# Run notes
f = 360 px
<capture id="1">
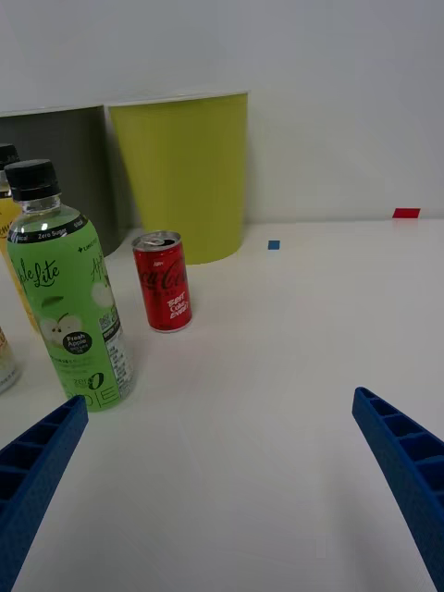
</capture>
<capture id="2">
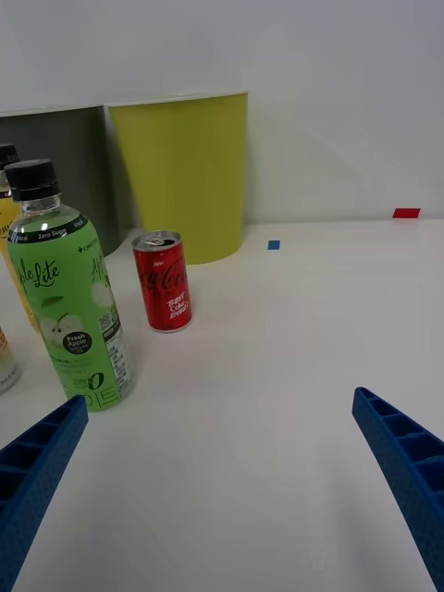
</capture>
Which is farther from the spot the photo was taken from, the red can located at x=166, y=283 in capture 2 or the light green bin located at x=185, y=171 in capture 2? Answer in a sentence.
When the red can located at x=166, y=283 in capture 2 and the light green bin located at x=185, y=171 in capture 2 are compared by camera distance, the farther is the light green bin.
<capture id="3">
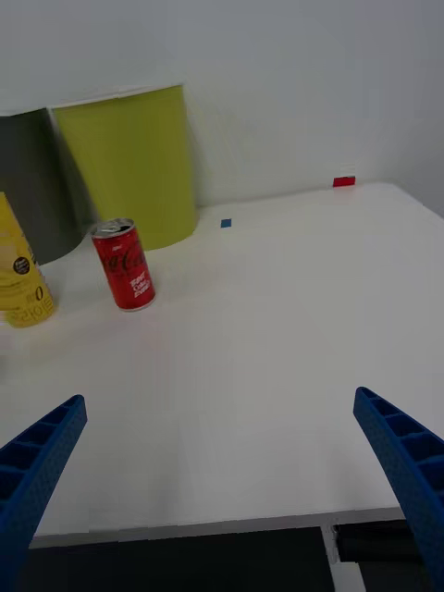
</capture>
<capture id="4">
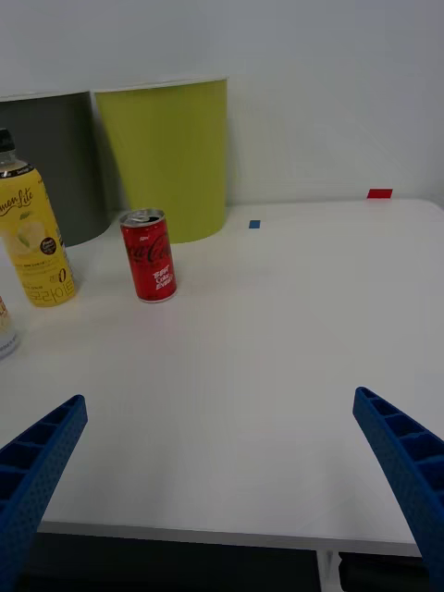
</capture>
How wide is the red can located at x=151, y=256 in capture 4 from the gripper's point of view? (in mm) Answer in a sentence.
The red can located at x=151, y=256 in capture 4 has a width of 51 millimeters.
